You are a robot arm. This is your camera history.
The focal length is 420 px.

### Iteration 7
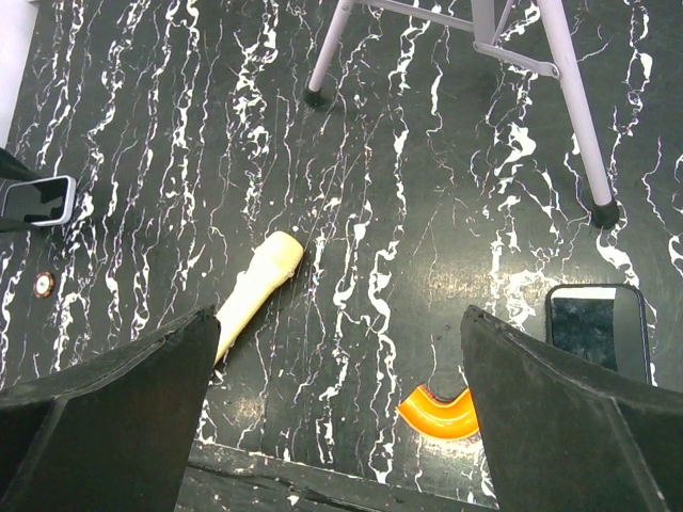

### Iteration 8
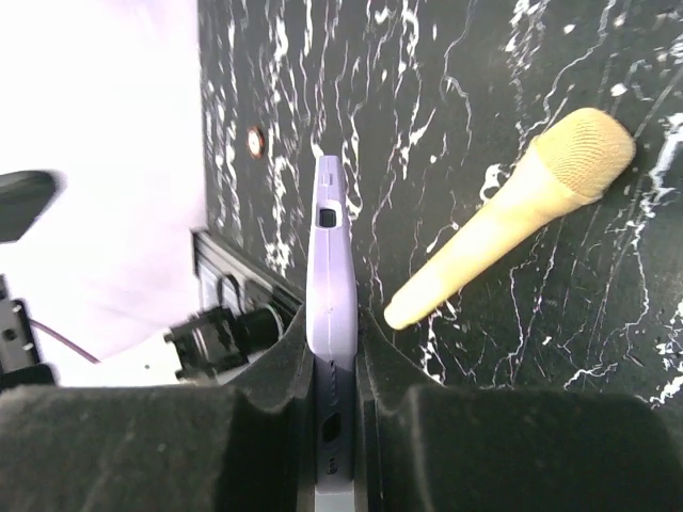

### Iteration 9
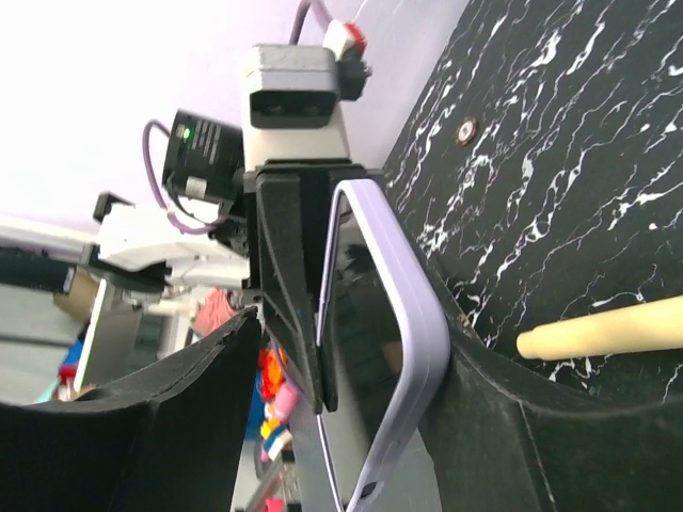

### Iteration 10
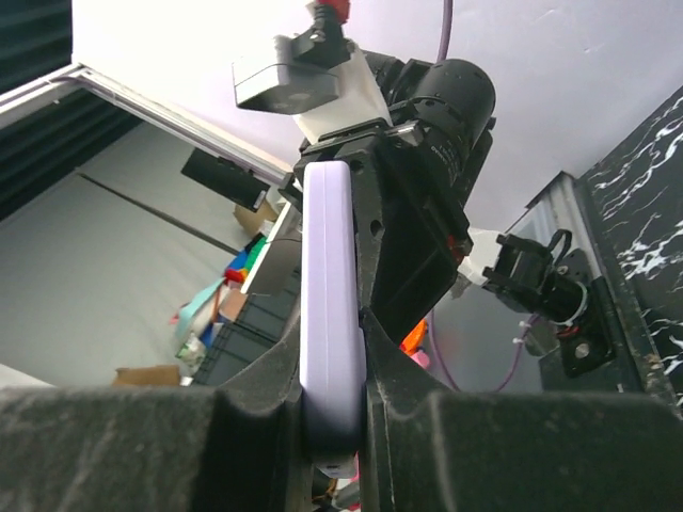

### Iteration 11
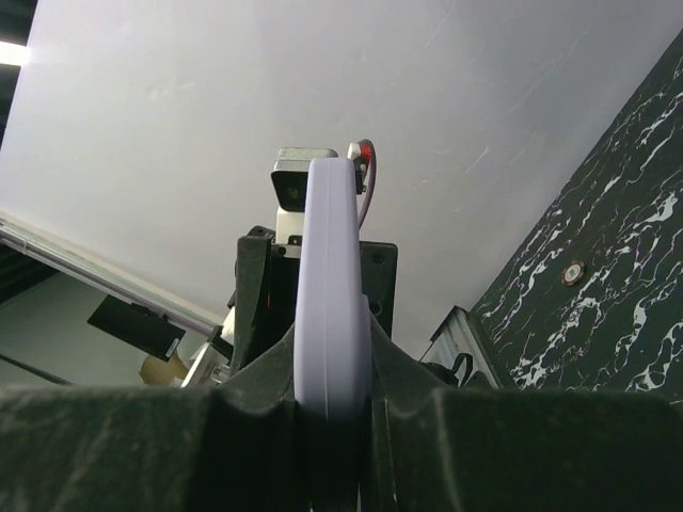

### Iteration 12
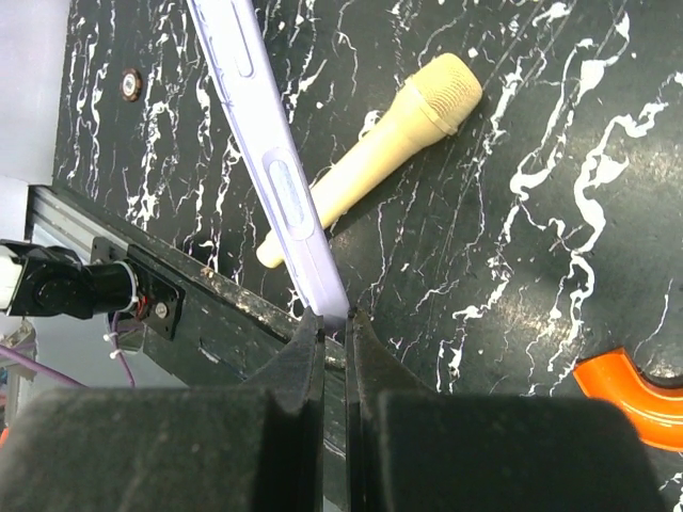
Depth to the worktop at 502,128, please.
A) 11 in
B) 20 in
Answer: A) 11 in
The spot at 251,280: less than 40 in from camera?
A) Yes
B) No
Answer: A) Yes
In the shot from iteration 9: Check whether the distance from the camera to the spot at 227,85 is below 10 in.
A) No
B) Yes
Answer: A) No
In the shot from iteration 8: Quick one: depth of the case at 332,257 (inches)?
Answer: 4 in
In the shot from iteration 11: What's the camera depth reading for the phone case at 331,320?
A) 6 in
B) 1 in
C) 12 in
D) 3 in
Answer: D) 3 in
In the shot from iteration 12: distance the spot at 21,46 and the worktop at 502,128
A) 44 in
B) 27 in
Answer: B) 27 in
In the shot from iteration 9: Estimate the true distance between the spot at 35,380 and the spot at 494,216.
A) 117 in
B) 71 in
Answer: A) 117 in
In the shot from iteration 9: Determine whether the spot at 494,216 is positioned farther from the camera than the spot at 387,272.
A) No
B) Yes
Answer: B) Yes
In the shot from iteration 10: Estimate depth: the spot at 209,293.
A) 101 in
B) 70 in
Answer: A) 101 in
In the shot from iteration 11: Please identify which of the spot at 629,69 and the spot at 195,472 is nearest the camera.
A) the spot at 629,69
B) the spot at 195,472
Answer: B) the spot at 195,472
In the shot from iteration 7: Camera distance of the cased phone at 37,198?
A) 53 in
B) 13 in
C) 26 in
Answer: C) 26 in
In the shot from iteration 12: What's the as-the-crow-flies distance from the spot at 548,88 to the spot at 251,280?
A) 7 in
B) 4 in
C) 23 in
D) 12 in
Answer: D) 12 in
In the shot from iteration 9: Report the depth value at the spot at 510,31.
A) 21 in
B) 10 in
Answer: A) 21 in
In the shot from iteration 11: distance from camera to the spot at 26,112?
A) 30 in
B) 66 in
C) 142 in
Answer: A) 30 in
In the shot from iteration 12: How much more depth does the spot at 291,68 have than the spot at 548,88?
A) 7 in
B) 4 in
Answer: B) 4 in
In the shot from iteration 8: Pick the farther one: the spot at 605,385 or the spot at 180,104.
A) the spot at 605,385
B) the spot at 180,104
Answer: B) the spot at 180,104
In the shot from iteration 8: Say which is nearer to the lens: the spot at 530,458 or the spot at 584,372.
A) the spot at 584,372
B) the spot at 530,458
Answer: B) the spot at 530,458
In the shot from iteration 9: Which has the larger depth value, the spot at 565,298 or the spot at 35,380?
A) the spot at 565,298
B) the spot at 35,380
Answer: B) the spot at 35,380
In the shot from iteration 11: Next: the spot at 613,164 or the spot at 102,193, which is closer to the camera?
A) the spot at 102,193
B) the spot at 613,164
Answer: B) the spot at 613,164
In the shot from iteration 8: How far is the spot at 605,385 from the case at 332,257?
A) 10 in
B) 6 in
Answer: A) 10 in
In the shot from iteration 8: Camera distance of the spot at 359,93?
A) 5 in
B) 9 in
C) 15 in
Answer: C) 15 in
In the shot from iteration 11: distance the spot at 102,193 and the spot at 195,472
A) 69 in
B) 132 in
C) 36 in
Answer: C) 36 in
